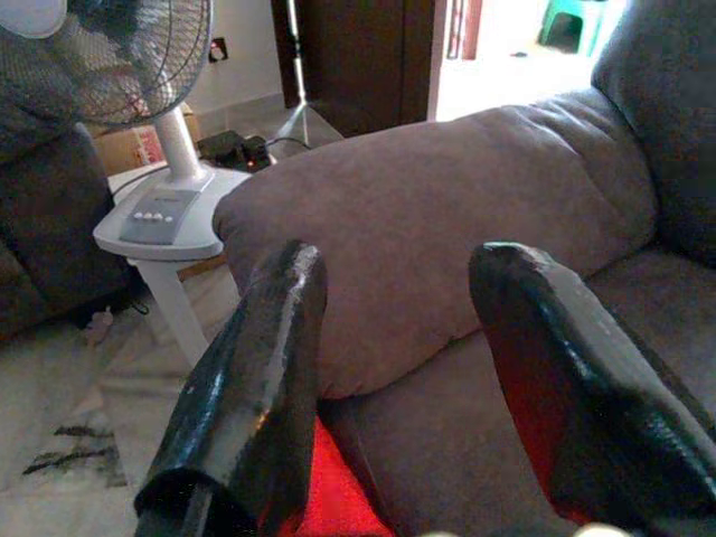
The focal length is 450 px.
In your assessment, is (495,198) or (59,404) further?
(59,404)

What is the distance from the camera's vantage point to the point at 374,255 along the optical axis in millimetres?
424

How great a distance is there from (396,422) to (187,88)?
0.470 meters

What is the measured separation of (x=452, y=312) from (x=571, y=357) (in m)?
0.390

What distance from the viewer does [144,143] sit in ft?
3.238

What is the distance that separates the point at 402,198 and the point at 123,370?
82.3 centimetres

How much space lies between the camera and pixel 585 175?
21.60 inches

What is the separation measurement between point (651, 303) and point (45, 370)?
3.752 ft

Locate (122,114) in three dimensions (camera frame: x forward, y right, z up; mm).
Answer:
(600, -319, 194)

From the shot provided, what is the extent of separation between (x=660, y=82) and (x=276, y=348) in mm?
676

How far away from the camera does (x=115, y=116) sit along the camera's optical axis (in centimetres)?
60.3

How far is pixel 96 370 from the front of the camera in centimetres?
98.1

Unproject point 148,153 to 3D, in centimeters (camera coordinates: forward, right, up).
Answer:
(100.0, -47.4, 23.6)

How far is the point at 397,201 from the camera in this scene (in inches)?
17.95

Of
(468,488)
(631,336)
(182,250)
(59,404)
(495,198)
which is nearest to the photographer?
(631,336)

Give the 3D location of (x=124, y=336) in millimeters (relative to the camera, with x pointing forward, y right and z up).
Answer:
(1052, -555, -177)

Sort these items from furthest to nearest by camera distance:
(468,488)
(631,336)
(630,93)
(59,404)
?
1. (59,404)
2. (630,93)
3. (468,488)
4. (631,336)

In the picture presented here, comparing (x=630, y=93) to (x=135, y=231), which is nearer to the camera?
(x=630, y=93)

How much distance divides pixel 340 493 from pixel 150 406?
719mm

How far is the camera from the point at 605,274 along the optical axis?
1.797ft

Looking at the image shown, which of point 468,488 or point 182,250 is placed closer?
point 468,488

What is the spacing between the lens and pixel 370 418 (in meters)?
0.430

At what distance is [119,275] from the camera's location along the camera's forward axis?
103.0 cm
